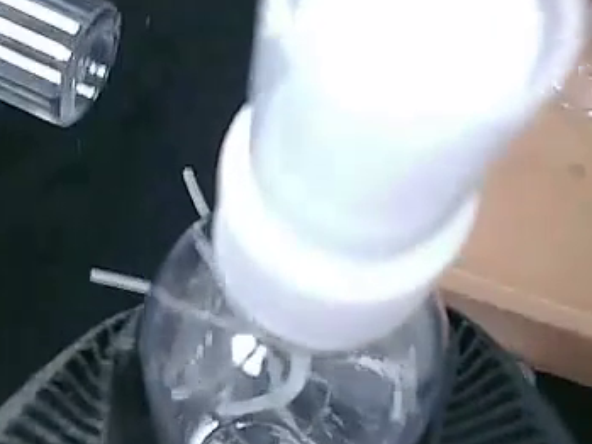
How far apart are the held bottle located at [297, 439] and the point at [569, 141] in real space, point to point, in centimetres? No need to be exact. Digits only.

20

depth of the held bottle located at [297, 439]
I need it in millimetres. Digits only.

102

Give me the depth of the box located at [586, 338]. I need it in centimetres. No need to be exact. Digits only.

21

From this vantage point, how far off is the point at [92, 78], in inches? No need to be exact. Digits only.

10

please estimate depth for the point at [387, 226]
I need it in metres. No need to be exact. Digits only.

0.07

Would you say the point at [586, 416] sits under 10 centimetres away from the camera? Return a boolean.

false

